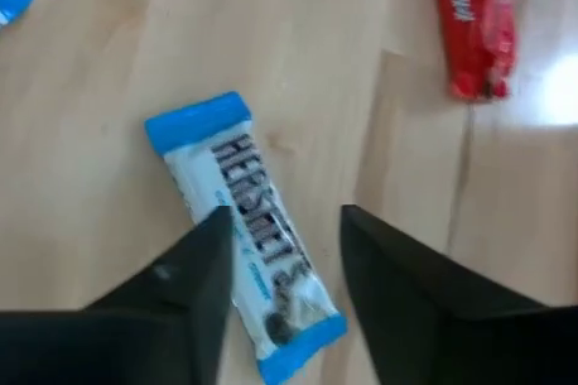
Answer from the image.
[request] How far ahead of your fingertips is the blue-and-white bar at (249, 230), counting only the way the gripper faces? Don't use digits.
[reply] Two centimetres
[request] Is the gripper pointing at the blue-and-white bar at (249, 230) tightly enough, meaning within 4 centimetres? (Y/N)
[reply] Y
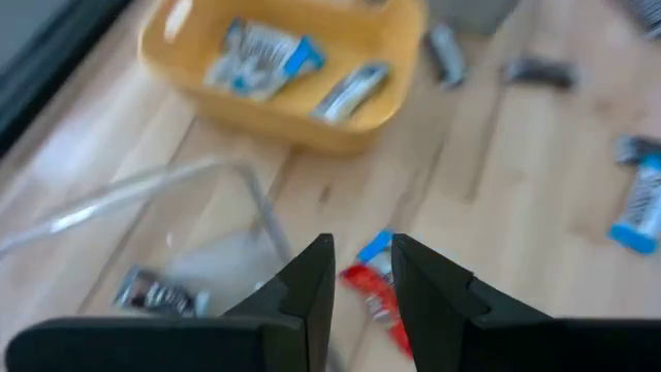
[request] How far ahead of your fingertips is the dark bar at (155, 295), counting only the way the gripper faces? Don't use digits.
[reply] Eleven centimetres
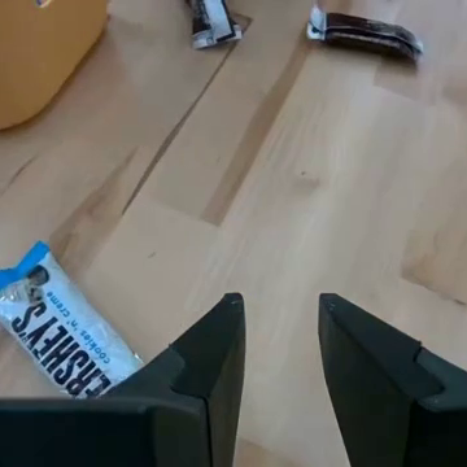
[request] How far ahead of your fingertips is the blue-and-white candy at (60, 340), counting only the way the gripper faces? Don't use digits.
[reply] Four centimetres
